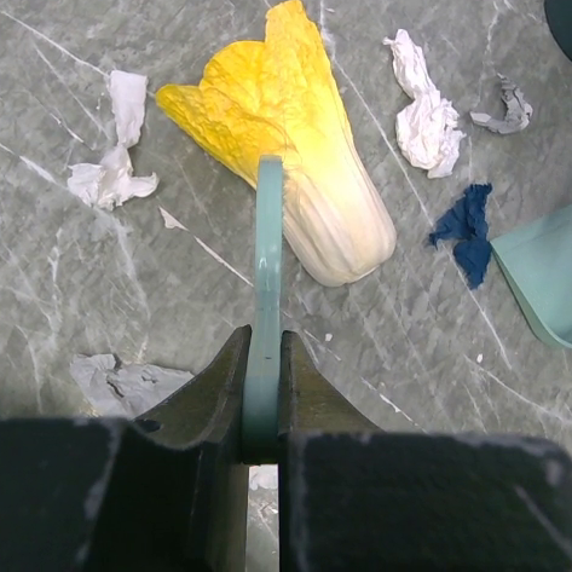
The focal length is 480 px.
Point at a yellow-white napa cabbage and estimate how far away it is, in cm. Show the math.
Position in the image: (292, 149)
Opposite edges: (225, 47), (380, 263)
Span in pixels = √((380 - 225)² + (263 - 47)²) = 266 px
Actual span ≈ 18.3 cm
Depth = focal length · actual span / span in pixels = 480 · 18.3 / 266 = 33.0 cm
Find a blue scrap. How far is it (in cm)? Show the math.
Position in the image: (463, 227)
Opposite edges: (429, 235), (486, 236)
Span in pixels = √((486 - 429)² + (236 - 235)²) = 57 px
Actual span ≈ 5.5 cm
Depth = focal length · actual span / span in pixels = 480 · 5.5 / 57 = 46.3 cm
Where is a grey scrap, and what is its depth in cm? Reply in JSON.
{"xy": [130, 381], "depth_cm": 35.6}
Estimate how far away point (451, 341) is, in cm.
42.2
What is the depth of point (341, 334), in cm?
40.1
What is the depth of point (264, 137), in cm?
32.8
